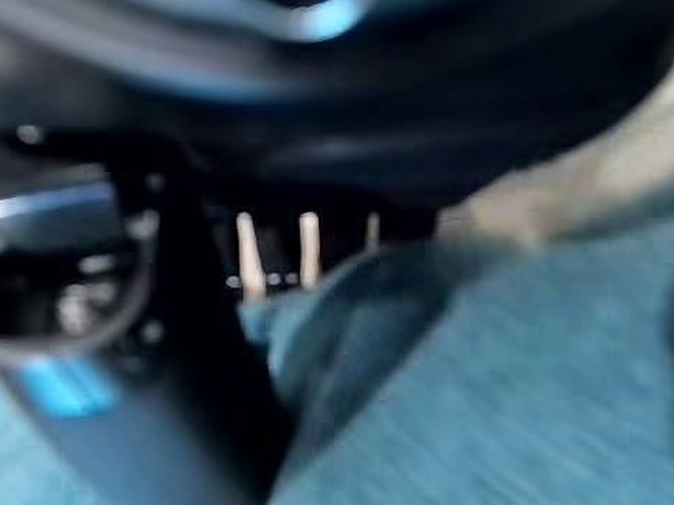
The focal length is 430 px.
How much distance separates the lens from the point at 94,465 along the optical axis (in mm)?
65

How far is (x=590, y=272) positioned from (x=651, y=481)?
0.033m

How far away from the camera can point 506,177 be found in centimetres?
7.2

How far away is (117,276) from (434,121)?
0.047m

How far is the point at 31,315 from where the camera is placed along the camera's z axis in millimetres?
56

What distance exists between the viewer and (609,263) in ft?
0.231

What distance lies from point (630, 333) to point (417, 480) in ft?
0.124

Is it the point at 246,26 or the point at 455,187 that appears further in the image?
the point at 455,187

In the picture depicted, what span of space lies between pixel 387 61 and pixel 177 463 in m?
0.065

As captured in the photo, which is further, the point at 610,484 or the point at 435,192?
the point at 435,192

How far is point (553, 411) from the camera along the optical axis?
0.059m

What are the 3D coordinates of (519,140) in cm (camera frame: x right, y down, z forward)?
(2.6, -1.6, 6.3)

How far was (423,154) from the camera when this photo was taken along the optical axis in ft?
0.210

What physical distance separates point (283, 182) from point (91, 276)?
0.030 meters

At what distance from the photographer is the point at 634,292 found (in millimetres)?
66

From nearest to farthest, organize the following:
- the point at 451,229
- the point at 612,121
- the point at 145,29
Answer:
the point at 145,29 < the point at 612,121 < the point at 451,229

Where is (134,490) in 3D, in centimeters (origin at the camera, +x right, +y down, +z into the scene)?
(-3.4, 3.9, 6.7)

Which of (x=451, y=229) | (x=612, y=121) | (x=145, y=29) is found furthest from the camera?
(x=451, y=229)

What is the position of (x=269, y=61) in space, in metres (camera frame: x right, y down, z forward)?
(-0.007, -0.020, 0.049)

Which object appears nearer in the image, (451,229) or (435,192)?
(435,192)

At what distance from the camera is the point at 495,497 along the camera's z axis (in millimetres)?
53

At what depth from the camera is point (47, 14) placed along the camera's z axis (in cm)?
4.4
